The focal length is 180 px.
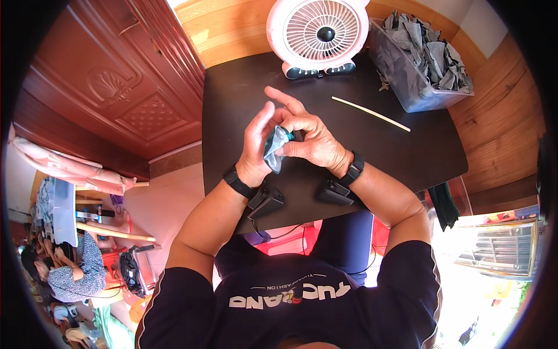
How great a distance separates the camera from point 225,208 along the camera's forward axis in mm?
287

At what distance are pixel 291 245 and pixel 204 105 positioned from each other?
74.1cm

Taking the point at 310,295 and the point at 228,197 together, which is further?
the point at 228,197

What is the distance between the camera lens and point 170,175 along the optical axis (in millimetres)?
1201

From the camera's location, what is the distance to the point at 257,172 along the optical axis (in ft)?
0.96

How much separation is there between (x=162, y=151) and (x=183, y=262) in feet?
4.14

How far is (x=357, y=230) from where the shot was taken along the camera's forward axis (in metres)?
0.37

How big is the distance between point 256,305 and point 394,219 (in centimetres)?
27.9

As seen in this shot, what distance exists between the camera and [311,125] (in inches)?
10.19

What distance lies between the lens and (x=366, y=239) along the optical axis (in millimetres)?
379

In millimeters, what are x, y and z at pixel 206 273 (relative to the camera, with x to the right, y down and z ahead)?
(-119, 162, 256)

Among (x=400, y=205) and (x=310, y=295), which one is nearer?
(x=310, y=295)

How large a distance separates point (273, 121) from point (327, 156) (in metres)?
0.10

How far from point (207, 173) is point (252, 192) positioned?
14.5 cm

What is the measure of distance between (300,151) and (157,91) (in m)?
0.82

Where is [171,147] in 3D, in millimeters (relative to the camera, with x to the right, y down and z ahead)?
(-803, -243, 1180)

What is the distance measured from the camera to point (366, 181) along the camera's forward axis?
27.9 cm

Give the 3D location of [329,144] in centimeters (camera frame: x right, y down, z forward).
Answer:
(8.1, -5.2, 26.3)

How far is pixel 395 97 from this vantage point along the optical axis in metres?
0.39

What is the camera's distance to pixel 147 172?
1219 millimetres
